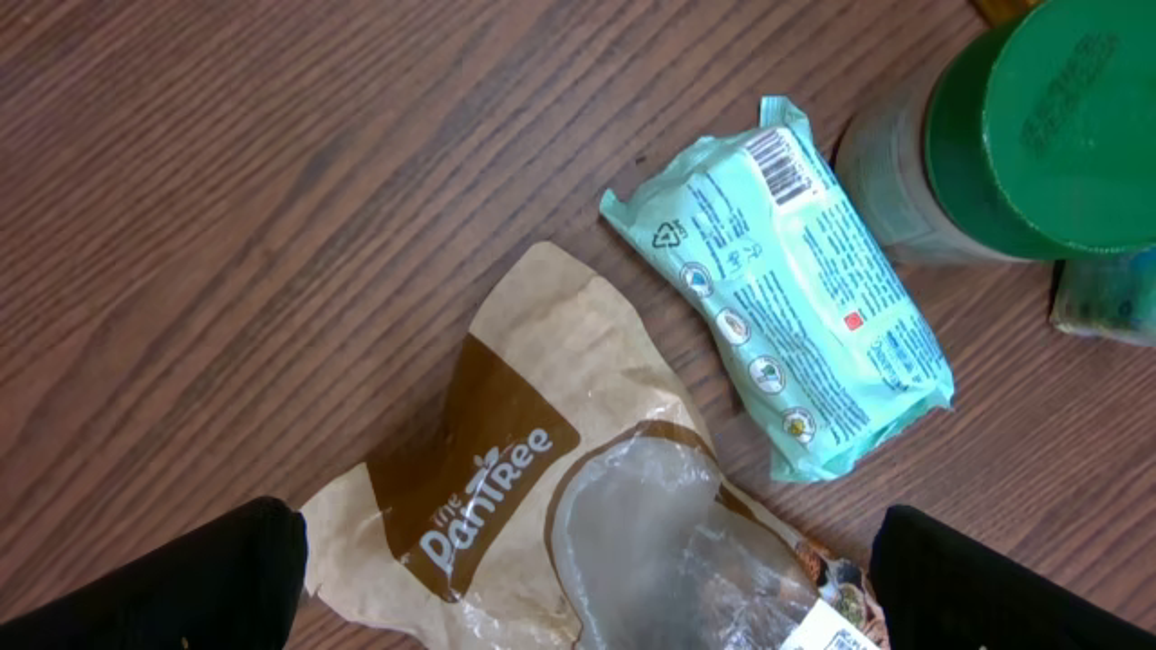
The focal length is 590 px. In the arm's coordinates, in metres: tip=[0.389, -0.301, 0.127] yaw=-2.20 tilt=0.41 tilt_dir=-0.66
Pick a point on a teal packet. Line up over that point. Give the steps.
Teal packet: at (786, 287)
Where the gripper would land: (572, 415)
Offset right in the image ≈ 0.073 m
Offset up in the image ≈ 0.044 m
Image right, in the arm's axes = (cos(yaw), sin(yaw)) = (cos(-2.20), sin(-2.20)) = (-0.589, -0.808)
Image up, in the arm's axes = (-sin(yaw), cos(yaw)) = (0.808, -0.589)
Move = offset right × image right + offset up × image up = 0.073 × (-0.589, -0.808) + 0.044 × (0.808, -0.589) = (-0.007, -0.085) m
New position = tip + move = (0.389, -0.301) + (-0.007, -0.085) = (0.382, -0.386) m
Distance to move = √((-0.007)² + (-0.085)²) = 0.085 m
Lined up to begin with (within 0.02 m)? 0.085 ≥ 0.02, so no
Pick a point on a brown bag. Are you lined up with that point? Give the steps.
Brown bag: at (506, 450)
Where the gripper would land: (572, 415)
Offset right in the image ≈ -0.021 m
Offset up in the image ≈ -0.010 m
Image right, in the arm's axes = (cos(yaw), sin(yaw)) = (cos(-2.20), sin(-2.20)) = (-0.589, -0.808)
Image up, in the arm's axes = (-sin(yaw), cos(yaw)) = (0.808, -0.589)
Move = offset right × image right + offset up × image up = -0.021 × (-0.589, -0.808) + (-0.010) × (0.808, -0.589) = (0.004, 0.023) m
New position = tip + move = (0.389, -0.301) + (0.004, 0.023) = (0.393, -0.278) m
Distance to move = √(0.004² + 0.023²) = 0.023 m
Lined up (within 0.02 m)? 0.023 ≥ 0.02, so no
